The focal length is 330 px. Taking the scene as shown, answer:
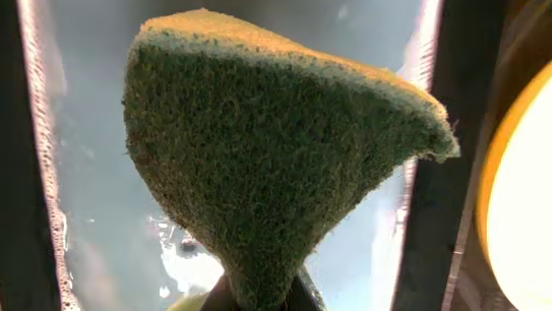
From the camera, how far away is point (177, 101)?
68 millimetres

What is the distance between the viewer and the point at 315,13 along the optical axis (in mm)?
148

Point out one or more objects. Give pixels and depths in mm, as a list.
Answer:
- sponge (267, 157): 70 mm
- wet teal tray floor (95, 135): 145 mm

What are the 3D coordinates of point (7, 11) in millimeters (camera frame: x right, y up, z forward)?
(-101, 54, 120)

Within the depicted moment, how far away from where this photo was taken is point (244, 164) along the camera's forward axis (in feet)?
0.230

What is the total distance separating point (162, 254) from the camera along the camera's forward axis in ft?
0.538

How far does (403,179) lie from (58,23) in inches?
6.80

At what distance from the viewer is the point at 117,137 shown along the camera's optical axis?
147 mm

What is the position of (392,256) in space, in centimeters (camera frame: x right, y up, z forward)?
(6.3, -5.5, 18.0)

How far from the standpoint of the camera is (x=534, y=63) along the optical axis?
17.2 centimetres

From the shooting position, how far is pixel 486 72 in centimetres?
13.7

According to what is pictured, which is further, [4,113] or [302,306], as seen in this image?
[4,113]

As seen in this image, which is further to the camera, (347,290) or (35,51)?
(347,290)

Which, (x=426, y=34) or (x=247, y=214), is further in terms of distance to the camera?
(x=426, y=34)

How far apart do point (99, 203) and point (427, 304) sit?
0.553 ft

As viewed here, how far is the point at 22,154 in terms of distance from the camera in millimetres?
131

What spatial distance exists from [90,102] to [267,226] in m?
0.111

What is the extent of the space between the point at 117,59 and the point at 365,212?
14.0 centimetres
